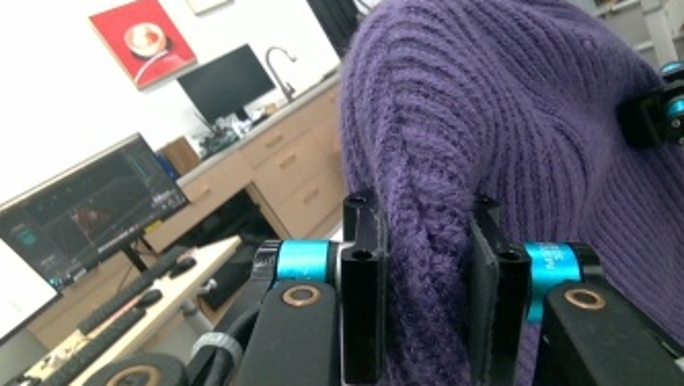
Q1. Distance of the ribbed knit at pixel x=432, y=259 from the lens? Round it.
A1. About 9 centimeters.

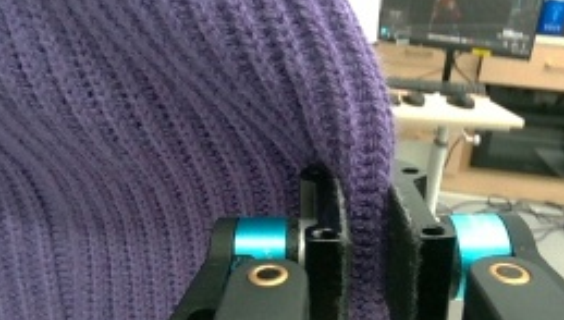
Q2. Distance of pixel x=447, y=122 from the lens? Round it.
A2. About 139 centimeters.

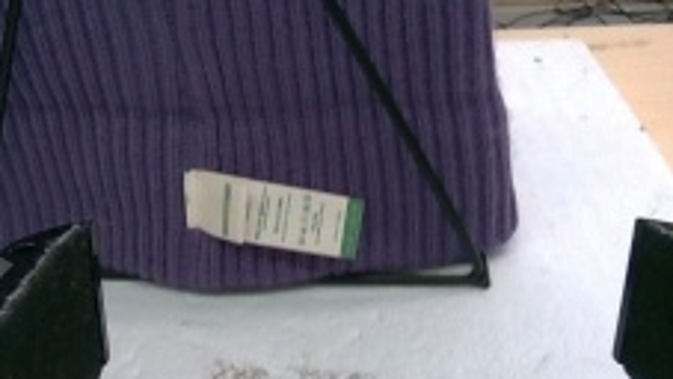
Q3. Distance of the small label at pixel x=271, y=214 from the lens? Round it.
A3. About 21 centimeters.

